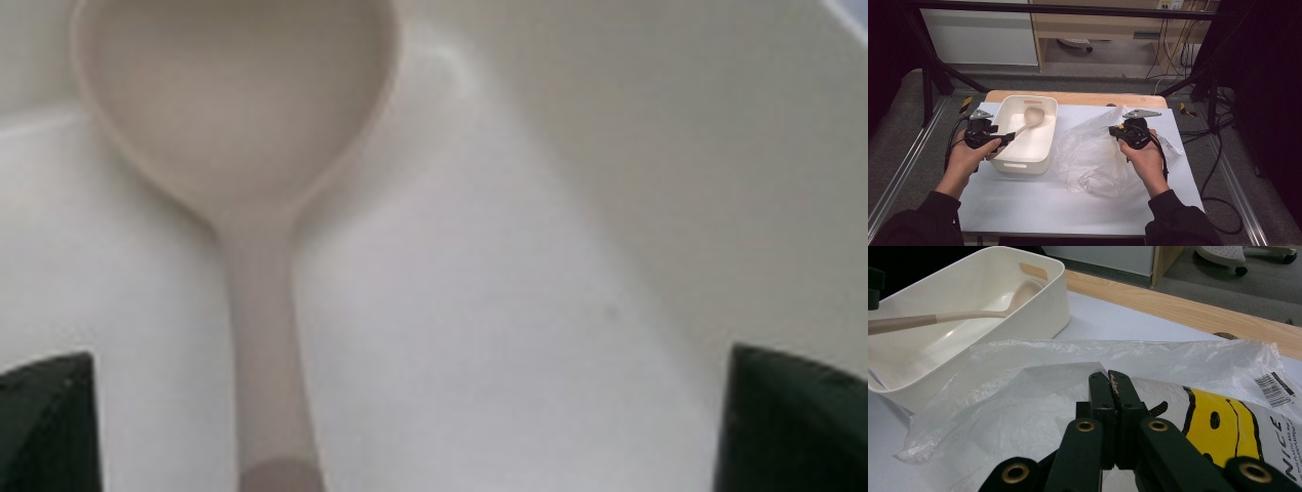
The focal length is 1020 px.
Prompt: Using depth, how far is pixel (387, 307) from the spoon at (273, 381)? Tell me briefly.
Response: The distance is about 8.4 cm.

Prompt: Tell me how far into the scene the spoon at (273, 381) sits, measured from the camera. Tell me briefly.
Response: Depth: 18.8 cm.

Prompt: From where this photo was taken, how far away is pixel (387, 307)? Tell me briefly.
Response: 26.9 cm, roughly.

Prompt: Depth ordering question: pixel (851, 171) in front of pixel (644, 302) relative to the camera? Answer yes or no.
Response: yes

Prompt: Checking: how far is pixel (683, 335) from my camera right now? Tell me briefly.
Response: Maybe 27.3 cm.

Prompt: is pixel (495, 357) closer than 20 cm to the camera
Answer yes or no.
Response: no

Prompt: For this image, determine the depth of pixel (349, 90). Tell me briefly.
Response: Roughly 28.3 cm from the viewpoint.

